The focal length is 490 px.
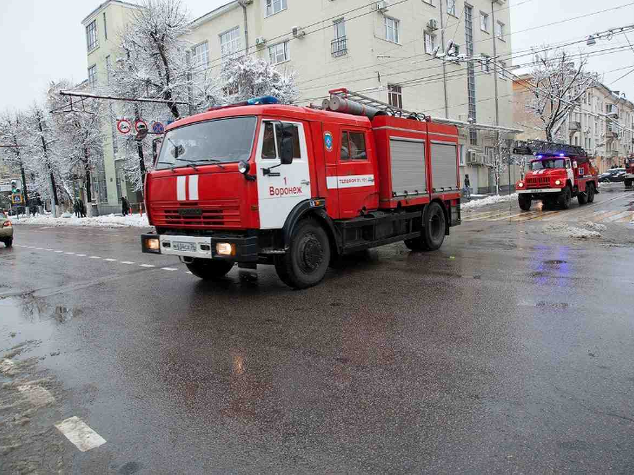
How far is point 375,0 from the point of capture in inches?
1124

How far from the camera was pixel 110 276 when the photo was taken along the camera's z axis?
9806 mm

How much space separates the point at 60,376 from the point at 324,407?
2543 millimetres

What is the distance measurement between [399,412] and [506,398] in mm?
821

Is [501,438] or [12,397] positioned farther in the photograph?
[12,397]

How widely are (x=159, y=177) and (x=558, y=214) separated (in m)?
16.4

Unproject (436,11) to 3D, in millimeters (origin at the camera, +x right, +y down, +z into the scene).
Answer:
(8208, -15518, 33796)

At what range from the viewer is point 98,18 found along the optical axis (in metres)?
43.6

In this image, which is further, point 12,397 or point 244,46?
point 244,46

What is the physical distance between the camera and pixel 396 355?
460 cm

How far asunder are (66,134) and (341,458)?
137ft

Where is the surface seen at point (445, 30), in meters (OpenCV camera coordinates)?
(8.95, -14.49, 34.36)

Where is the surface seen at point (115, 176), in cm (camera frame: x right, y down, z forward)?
(-1903, -581, 4653)

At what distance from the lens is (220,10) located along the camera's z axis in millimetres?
37239

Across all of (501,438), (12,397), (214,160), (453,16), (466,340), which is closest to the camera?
(501,438)

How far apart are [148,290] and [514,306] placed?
5620 mm

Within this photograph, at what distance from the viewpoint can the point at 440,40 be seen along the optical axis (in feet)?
111

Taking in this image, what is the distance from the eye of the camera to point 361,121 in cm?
898

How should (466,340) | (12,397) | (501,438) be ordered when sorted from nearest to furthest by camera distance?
(501,438) → (12,397) → (466,340)

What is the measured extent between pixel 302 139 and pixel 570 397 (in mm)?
5253

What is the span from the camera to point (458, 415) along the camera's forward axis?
11.2 ft

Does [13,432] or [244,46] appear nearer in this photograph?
[13,432]

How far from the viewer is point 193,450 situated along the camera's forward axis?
307cm
